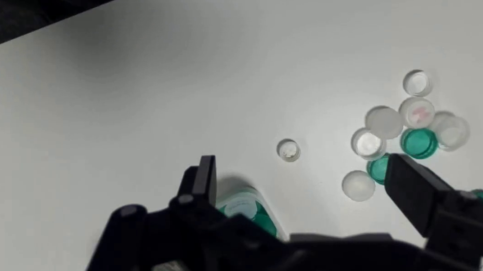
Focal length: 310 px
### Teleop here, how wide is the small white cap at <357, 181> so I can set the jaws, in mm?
Maybe 44 mm.

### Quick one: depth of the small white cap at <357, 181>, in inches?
Its depth is about 16.3 in.

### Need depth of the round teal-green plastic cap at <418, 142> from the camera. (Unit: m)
Looks like 0.404 m.

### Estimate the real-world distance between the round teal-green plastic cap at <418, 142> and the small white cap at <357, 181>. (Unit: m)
That's roughly 0.093 m.

